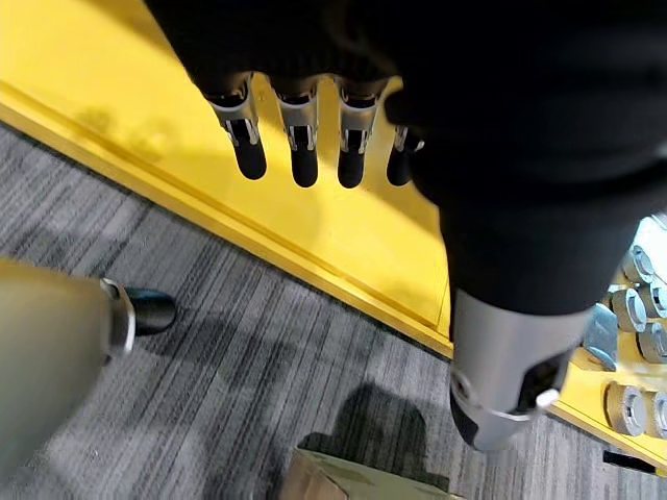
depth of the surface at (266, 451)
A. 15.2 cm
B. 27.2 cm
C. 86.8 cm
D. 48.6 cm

D

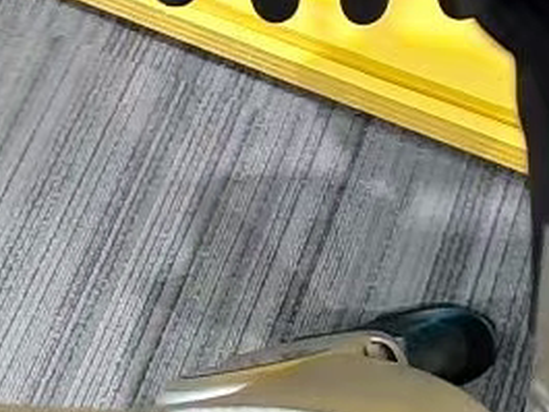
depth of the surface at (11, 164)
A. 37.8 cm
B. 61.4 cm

B

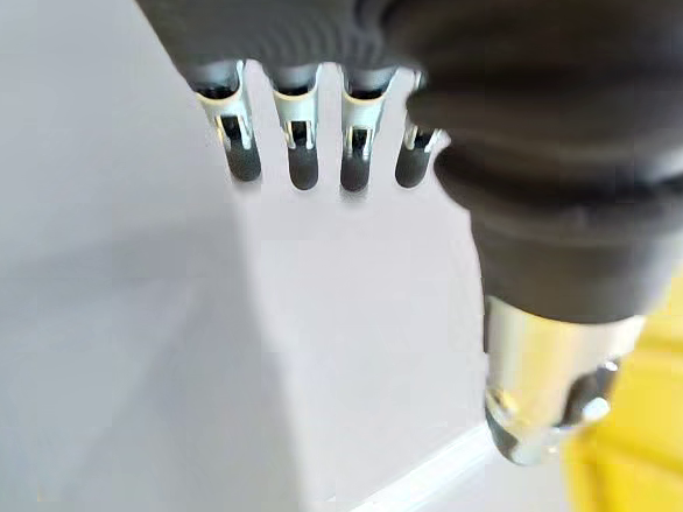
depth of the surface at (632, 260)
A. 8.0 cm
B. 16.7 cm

A

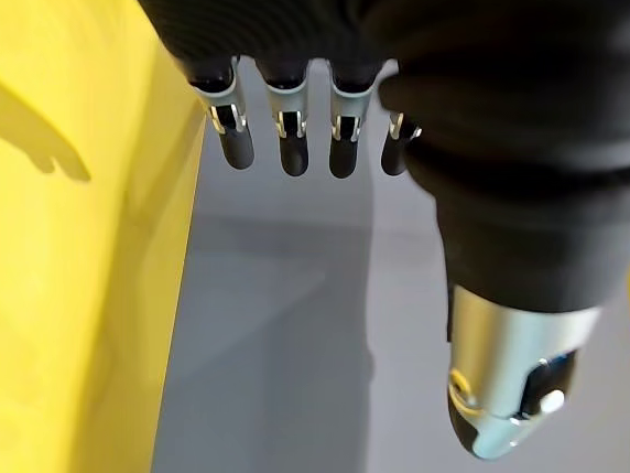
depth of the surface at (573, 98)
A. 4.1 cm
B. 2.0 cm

A

